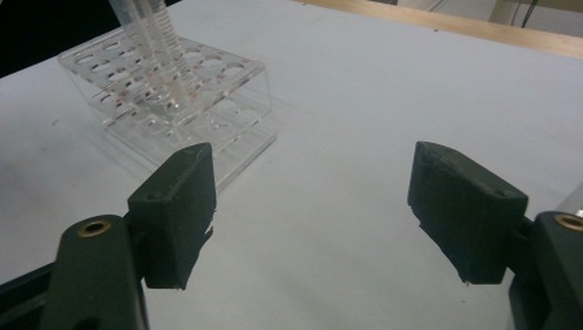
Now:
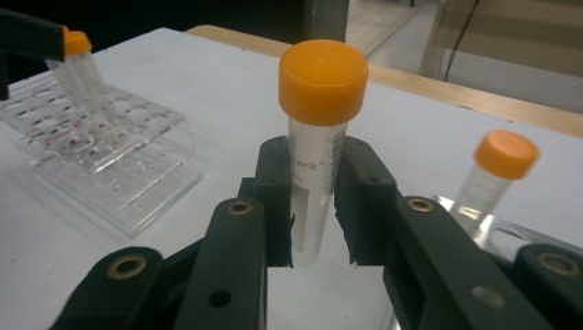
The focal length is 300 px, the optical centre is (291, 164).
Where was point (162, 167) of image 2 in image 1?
[238, 124]
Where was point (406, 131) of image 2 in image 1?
[509, 88]
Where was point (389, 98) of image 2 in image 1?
[483, 51]
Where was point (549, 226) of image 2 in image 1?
out of view
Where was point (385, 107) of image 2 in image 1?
[479, 62]
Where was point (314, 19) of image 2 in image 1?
out of view
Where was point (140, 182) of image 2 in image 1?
[216, 140]
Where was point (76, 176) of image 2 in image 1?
[146, 136]
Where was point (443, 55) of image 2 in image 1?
[517, 11]
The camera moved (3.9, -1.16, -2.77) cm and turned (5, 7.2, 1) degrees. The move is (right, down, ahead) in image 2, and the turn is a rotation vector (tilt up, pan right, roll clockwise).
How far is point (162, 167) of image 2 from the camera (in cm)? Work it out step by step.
Match in image 1: (238, 124)
Lens distortion: small
With the camera's turn undone = (238, 124) rotated by (-5, -7.2, -1) degrees = (198, 151)
Parallax in x = 198 − 162 = 36 px
Pixels from centre = 198 − 291 = -93 px
Depth = (focal length × move right − pixels from centre × move ahead) / parallax = (300 × 3.9 − (-93) × (-2.77)) / 36 = (1170 − 257.61) / 36 = 912.39 / 36 = 25.3 cm
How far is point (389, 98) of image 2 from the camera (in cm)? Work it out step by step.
Match in image 1: (483, 51)
Lens distortion: small
With the camera's turn undone = (483, 51) rotated by (-5, -7.2, -1) degrees = (428, 84)
Parallax in x = 428 − 389 = 39 px
Pixels from centre = 428 − 291 = 137 px
Depth = (focal length × move right − pixels from centre × move ahead) / parallax = (300 × 3.9 − 137 × (-2.77)) / 39 = (1170 − (-379.49)) / 39 = 1549.49 / 39 = 39.7 cm
